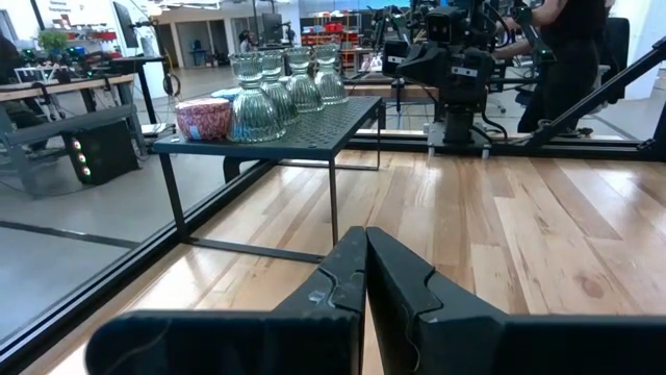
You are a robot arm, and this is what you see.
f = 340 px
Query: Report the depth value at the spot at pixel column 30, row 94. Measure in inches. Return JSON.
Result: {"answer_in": 106.8}
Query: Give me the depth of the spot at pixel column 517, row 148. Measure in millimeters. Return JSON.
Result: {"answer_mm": 673}
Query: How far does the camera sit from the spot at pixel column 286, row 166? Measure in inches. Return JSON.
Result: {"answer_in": 27.0}
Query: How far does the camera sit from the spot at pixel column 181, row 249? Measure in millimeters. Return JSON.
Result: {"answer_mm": 422}
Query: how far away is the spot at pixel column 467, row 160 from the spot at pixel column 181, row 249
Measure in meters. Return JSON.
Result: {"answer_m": 0.534}
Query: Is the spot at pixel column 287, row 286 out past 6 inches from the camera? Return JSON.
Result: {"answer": true}
